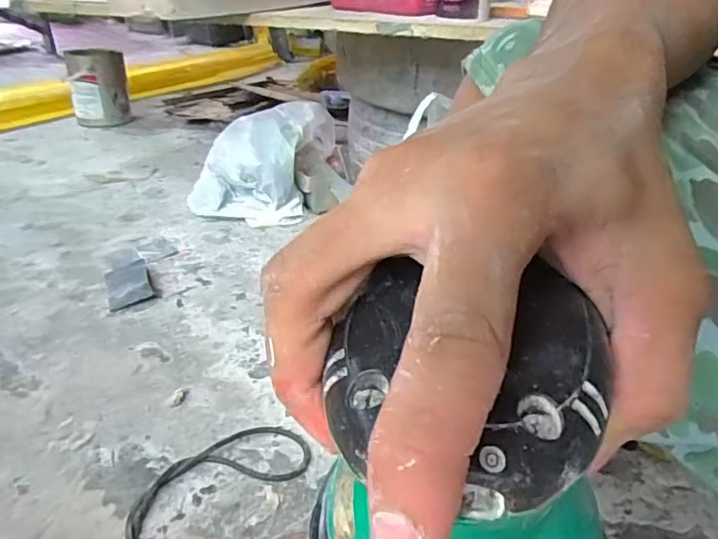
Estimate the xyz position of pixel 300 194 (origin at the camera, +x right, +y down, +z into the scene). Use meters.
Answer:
(-0.120, -0.155, 1.173)

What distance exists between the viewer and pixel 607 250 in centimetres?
15.0

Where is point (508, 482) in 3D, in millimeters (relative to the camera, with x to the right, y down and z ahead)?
(30, 43, 115)

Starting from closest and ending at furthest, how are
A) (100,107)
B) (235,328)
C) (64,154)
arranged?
(235,328), (64,154), (100,107)

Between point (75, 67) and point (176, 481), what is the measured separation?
1.489 meters

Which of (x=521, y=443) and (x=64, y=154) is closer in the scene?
(x=521, y=443)

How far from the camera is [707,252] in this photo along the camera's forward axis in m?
0.230

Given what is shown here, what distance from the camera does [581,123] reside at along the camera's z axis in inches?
5.87

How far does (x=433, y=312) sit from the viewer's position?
12.0cm

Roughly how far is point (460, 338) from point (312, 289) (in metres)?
0.044

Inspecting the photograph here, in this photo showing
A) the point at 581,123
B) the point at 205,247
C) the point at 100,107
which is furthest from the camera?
the point at 100,107

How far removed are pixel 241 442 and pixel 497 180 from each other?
1.907 ft

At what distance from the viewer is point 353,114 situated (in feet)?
4.232

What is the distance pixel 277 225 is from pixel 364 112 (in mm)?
333

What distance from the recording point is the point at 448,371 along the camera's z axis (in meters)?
0.112

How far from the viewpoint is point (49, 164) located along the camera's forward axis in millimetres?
1402

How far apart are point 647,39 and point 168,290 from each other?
2.739ft

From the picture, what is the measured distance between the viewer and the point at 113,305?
860 millimetres

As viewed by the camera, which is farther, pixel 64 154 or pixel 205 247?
pixel 64 154

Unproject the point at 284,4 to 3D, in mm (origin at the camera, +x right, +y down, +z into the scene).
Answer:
(-129, -461, 991)

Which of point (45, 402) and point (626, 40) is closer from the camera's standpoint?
point (626, 40)

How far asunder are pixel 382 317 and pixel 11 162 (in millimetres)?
1559

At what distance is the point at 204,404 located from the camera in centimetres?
70.2
